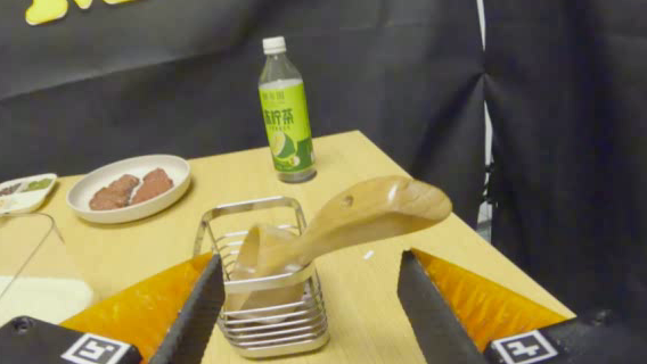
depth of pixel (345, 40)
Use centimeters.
The depth is 74.7 cm.
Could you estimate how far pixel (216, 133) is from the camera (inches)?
Pixel (216, 133) sits about 30.8 in away.
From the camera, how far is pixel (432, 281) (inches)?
About 5.0 in.
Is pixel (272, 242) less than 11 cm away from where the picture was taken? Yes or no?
no
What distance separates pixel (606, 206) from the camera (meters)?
0.522 m, roughly.
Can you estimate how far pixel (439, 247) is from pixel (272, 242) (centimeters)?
Estimated: 17.1 cm.
